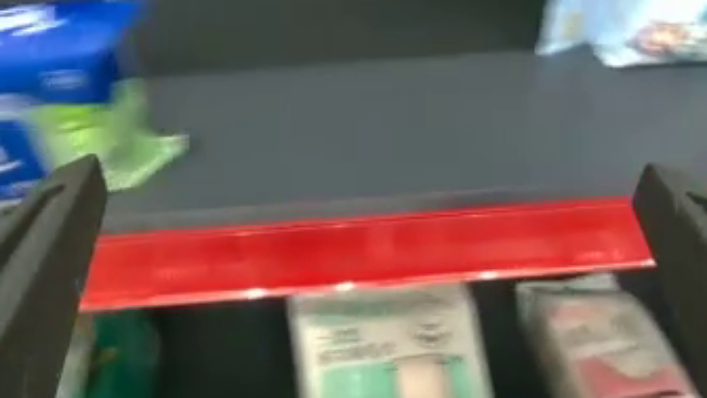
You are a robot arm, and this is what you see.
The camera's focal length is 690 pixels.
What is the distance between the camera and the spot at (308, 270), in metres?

0.350 metres

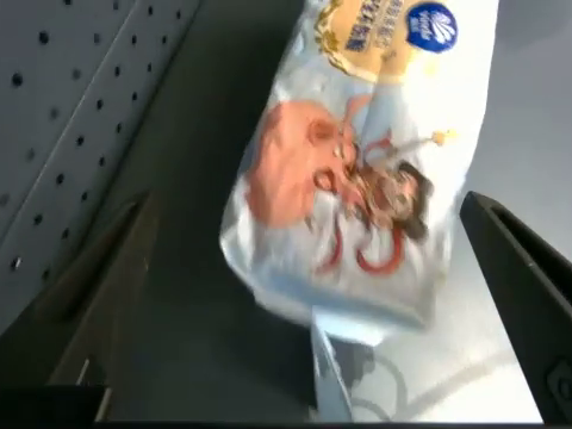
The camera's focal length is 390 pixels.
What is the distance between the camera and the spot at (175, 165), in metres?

0.246 metres

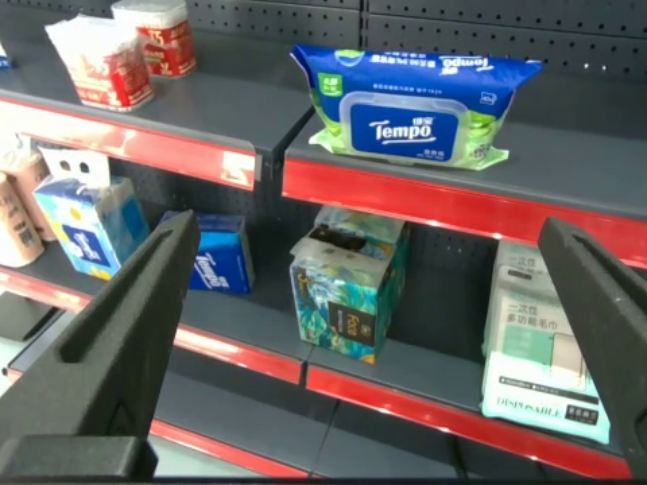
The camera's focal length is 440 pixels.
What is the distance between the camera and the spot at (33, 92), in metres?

0.539 metres

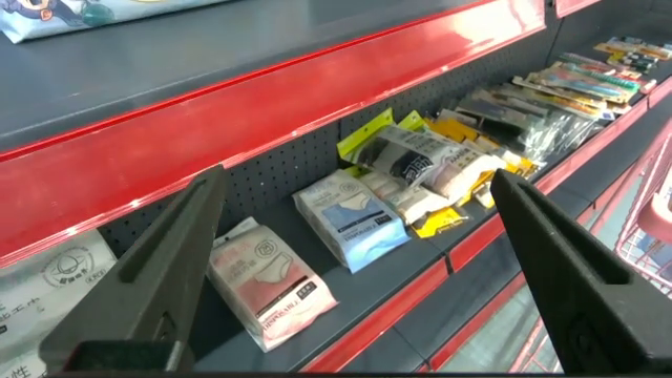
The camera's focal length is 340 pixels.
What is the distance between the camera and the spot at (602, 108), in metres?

0.797 metres

